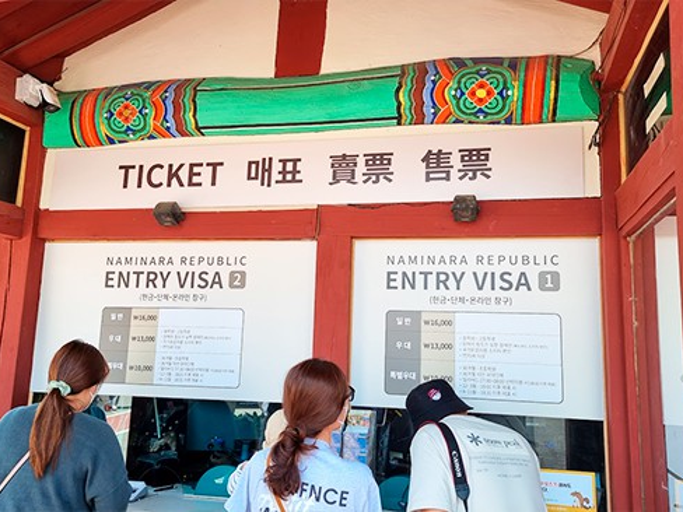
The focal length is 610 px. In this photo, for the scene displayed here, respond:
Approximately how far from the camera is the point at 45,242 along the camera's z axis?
3023mm

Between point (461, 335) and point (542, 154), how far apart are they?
0.81m

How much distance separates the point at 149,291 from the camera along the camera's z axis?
285cm

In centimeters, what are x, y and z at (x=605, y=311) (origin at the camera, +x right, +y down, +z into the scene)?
(100, 21, 230)

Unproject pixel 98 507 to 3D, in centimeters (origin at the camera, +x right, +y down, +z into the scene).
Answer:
(-71, 73, 177)

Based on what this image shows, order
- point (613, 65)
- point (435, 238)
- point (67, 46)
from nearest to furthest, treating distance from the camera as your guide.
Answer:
point (613, 65) < point (435, 238) < point (67, 46)

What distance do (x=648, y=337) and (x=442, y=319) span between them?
76 cm

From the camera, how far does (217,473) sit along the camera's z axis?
2709mm

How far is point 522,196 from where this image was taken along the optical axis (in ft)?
8.16

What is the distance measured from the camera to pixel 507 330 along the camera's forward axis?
243 centimetres

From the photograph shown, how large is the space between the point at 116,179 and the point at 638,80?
2294 mm

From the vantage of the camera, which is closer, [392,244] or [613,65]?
[613,65]

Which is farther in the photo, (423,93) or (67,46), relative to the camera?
(67,46)

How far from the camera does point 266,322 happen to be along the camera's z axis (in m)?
2.71

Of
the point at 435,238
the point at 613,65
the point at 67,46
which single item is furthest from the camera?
the point at 67,46

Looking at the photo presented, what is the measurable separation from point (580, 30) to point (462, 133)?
0.63m

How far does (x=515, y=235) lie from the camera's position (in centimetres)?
246

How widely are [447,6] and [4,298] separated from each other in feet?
8.15

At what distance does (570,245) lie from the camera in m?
2.43

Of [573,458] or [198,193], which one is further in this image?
[198,193]

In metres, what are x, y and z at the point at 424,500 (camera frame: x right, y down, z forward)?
(0.23, 0.68, 1.69)

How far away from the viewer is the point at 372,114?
8.29 ft

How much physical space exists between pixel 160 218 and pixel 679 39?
2.15 metres
